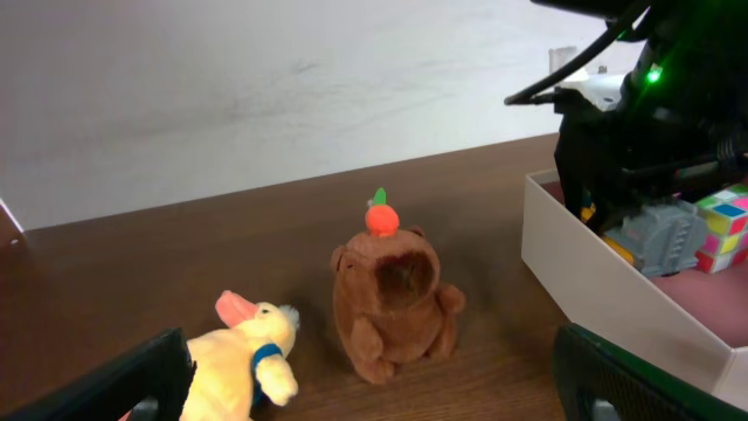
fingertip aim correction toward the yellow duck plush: left: 93 mm, then down: 130 mm
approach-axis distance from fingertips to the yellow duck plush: 121 mm
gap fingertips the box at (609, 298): 217 mm
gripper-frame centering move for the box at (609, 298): right: 154 mm, then down: 87 mm
